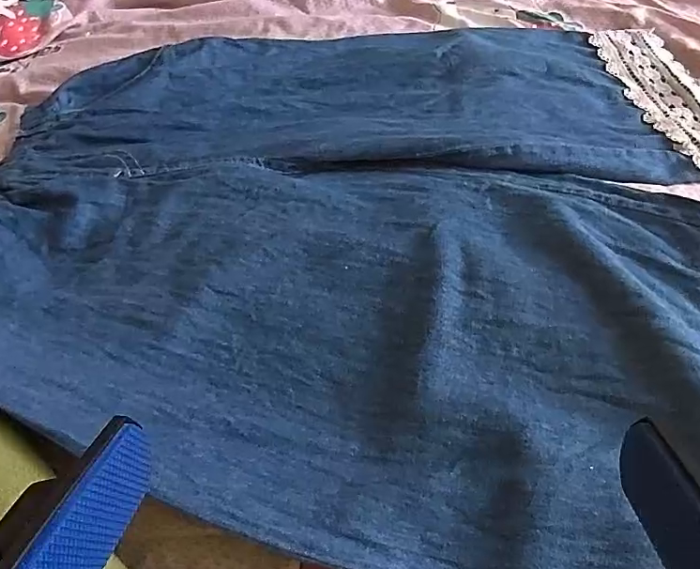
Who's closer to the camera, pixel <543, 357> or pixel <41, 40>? pixel <543, 357>
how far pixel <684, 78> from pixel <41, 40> 64.3cm
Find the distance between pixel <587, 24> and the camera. 46.5cm
